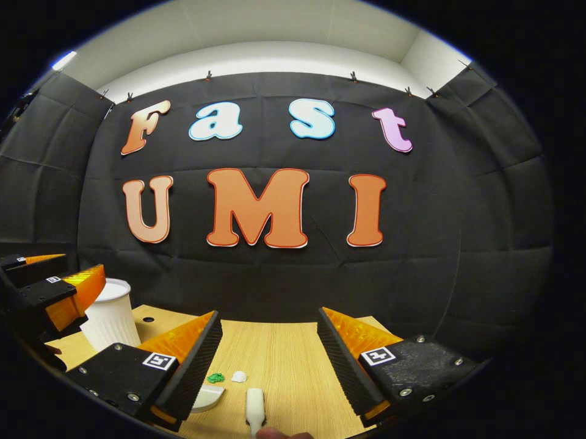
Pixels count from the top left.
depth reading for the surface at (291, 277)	65 cm.
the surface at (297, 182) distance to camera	63 cm.
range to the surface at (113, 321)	25 cm.
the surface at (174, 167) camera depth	60 cm.
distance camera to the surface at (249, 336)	53 cm.
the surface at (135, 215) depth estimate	58 cm.
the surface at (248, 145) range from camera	62 cm.
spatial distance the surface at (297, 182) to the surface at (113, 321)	71 cm.
